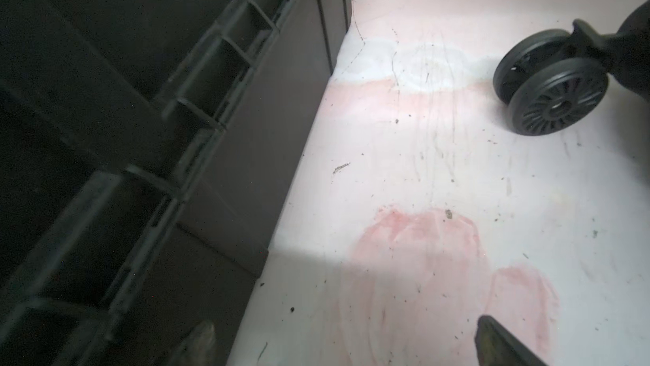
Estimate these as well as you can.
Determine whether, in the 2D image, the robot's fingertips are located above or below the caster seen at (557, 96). below
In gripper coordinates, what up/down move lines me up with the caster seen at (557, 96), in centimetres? up by 6.0 cm
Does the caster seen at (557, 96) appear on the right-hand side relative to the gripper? yep
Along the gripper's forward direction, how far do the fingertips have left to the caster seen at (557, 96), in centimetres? 10.7 cm
